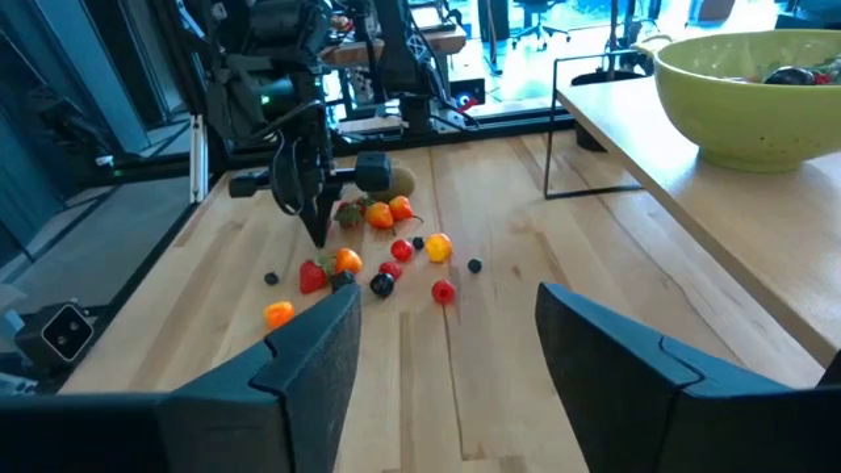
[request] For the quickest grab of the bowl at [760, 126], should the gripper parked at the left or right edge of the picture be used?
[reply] right
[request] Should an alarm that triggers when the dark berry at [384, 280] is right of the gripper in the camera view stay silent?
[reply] yes
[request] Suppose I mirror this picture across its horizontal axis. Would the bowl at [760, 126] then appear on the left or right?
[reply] right
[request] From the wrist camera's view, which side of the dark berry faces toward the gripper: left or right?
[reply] right
